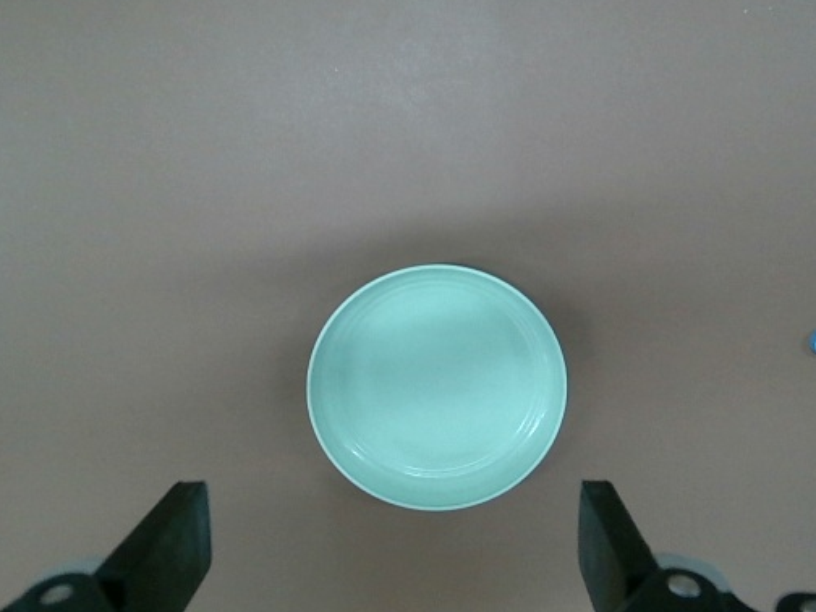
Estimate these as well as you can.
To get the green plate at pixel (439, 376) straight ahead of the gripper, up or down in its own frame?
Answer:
Down
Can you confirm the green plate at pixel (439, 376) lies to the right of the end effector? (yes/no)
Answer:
Yes
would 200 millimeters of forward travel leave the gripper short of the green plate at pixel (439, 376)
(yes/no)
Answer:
Yes
